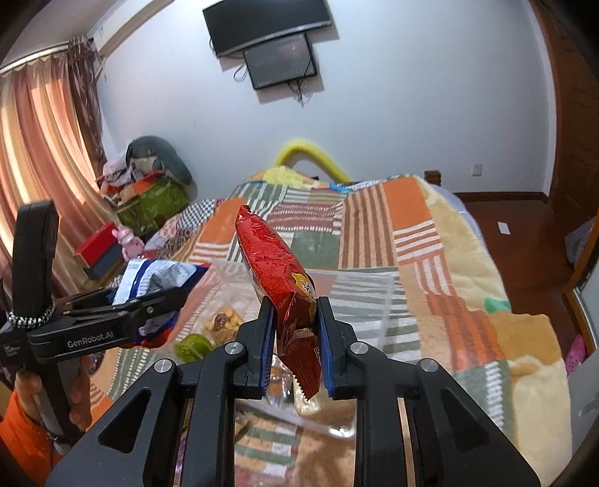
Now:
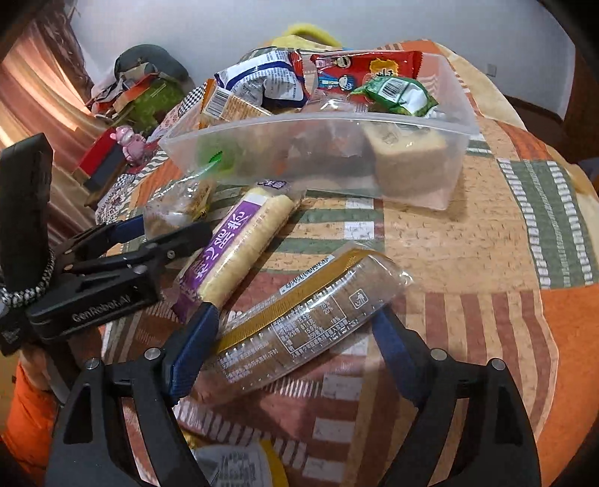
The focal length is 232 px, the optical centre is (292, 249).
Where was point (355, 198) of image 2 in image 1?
[284, 423]
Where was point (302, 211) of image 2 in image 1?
[248, 427]
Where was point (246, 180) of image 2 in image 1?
hidden
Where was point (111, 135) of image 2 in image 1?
[113, 231]
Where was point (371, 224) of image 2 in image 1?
[290, 446]
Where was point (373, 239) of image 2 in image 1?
[289, 456]
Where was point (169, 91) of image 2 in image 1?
[172, 192]
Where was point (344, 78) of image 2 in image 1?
hidden
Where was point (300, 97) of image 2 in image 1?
hidden
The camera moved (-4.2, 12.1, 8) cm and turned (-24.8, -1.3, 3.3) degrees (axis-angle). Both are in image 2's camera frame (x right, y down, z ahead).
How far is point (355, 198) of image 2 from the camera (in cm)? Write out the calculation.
Match in image 1: (284, 423)
Lens distortion: too large to triangulate
Estimated depth: about 16.2 cm
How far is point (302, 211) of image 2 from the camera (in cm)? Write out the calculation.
Match in image 1: (248, 427)
Lens distortion: too large to triangulate
Estimated depth: about 17.0 cm
